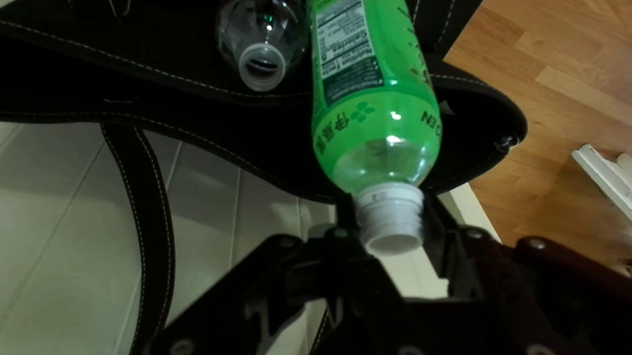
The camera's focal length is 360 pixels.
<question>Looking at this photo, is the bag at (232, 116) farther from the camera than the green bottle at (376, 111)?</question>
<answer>yes</answer>
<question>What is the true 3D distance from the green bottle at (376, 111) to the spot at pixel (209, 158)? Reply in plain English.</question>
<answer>It comes to 37.0 cm.</answer>
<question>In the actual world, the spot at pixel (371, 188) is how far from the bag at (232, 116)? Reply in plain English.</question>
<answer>It comes to 17.9 cm.</answer>
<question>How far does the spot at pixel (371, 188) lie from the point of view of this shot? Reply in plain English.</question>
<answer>I'd estimate 15.2 cm.</answer>
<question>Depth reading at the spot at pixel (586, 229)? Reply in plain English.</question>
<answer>Somewhere near 169.3 cm.</answer>
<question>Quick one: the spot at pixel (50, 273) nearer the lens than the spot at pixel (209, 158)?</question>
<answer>yes</answer>
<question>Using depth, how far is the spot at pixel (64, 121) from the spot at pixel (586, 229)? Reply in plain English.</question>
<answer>204.6 cm or so.</answer>
